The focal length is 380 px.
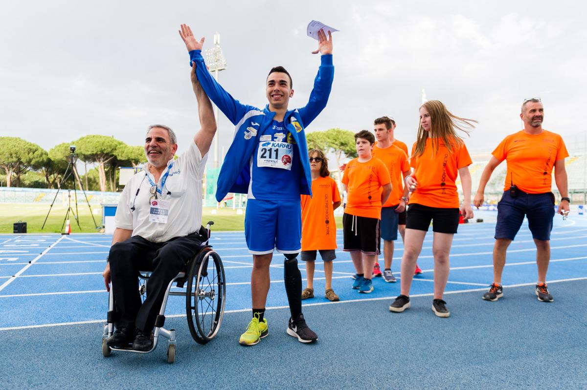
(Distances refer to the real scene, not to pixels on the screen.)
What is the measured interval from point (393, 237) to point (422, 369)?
2715mm

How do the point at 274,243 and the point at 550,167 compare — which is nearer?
the point at 274,243

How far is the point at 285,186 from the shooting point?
2.55 meters

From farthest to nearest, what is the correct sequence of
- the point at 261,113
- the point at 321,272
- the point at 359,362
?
1. the point at 321,272
2. the point at 261,113
3. the point at 359,362

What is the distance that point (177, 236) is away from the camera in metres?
2.43

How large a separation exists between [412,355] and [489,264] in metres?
4.58

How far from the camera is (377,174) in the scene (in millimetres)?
3975

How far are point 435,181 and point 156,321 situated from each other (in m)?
2.36

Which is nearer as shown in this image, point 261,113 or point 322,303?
point 261,113

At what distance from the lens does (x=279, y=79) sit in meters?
2.58

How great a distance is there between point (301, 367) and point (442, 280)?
1647 millimetres

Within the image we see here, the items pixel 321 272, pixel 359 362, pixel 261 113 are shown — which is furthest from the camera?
pixel 321 272

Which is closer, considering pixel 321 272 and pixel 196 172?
pixel 196 172

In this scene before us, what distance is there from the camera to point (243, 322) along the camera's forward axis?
2.91 meters

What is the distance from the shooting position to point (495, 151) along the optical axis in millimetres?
3824

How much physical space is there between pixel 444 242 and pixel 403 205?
1.42m

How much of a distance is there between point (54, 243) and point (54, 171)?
43438 millimetres

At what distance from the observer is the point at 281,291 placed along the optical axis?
4.04m

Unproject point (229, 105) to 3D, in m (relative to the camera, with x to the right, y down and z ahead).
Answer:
(-0.42, -0.59, 2.51)

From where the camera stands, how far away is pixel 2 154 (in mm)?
40781

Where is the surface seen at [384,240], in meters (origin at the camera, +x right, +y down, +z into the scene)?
(1.13, 0.56, 4.73)

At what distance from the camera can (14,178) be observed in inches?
1622

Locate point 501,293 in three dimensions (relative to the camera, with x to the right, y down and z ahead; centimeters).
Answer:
(201, 96, 365)
